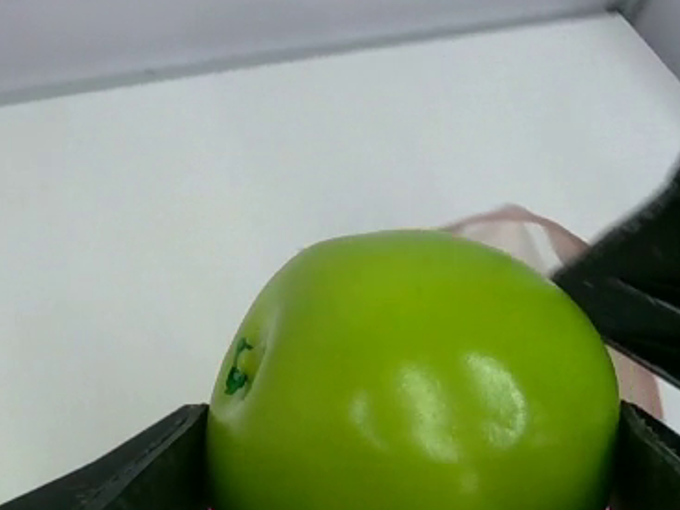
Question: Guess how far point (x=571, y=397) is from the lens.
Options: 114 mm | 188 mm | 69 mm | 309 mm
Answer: 114 mm

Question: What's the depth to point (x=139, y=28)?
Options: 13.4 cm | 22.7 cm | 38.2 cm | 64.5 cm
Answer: 64.5 cm

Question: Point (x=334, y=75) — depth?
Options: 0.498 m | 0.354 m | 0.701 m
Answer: 0.701 m

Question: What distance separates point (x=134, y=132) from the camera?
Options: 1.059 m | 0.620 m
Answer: 0.620 m

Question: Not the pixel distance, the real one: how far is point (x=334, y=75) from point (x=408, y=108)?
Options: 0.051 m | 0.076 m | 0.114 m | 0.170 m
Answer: 0.076 m

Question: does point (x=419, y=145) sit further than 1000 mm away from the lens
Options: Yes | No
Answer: No

